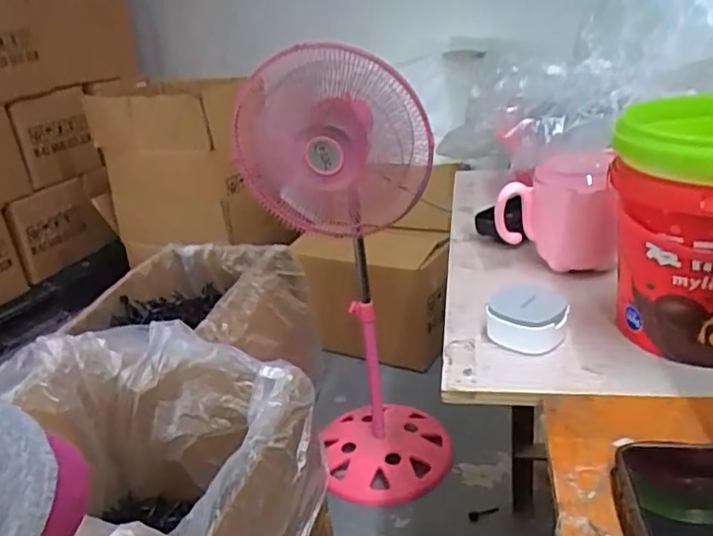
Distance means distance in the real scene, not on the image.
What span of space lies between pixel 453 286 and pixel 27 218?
7.081 feet

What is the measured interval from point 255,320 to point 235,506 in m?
0.538

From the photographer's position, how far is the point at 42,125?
220.0 centimetres

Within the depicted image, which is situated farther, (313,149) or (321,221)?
(321,221)

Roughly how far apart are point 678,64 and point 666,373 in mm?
396

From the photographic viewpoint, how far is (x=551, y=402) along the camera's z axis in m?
0.396

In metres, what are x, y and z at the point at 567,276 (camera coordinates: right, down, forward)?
(0.185, 0.007, 0.546)

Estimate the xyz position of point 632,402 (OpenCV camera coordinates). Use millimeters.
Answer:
(171, 83, 387)

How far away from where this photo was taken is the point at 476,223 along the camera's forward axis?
62.8cm

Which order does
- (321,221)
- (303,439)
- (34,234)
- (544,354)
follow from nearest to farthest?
(544,354), (303,439), (321,221), (34,234)

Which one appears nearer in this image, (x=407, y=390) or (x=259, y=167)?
(x=259, y=167)

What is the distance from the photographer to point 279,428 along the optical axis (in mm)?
795

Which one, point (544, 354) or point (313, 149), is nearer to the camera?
point (544, 354)

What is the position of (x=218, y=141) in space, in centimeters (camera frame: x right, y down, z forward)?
(-37.9, -34.7, 171.2)

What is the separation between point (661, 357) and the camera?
42.2 cm

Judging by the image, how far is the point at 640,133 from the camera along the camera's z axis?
1.265 ft

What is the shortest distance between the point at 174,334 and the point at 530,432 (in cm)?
65.9

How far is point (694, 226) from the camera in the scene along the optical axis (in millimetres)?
367

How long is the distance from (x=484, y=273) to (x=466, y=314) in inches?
3.03

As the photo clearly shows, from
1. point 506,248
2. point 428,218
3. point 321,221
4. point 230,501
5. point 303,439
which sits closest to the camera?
point 506,248

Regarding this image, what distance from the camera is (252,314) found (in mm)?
1194

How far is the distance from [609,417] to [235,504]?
18.29 inches

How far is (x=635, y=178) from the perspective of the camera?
0.393m
